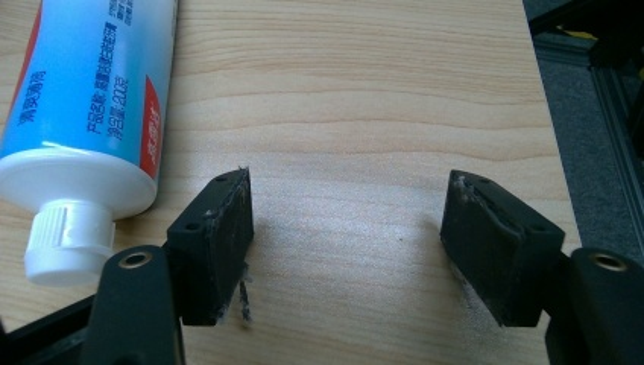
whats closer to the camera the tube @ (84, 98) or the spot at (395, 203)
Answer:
The tube @ (84, 98) is nearer the lens.
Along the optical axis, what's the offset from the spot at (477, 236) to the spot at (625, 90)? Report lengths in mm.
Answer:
That's about 878 millimeters.
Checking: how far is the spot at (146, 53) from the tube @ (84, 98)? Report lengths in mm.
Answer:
Just about 33 millimeters.
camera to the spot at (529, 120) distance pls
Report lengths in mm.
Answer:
132 millimeters from the camera.
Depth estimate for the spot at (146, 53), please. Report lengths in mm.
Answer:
It's 114 millimeters away.
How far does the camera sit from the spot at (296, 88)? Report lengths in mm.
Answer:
Close to 138 millimeters.
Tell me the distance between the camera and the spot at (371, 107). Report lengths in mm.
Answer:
I'd say 134 millimeters.
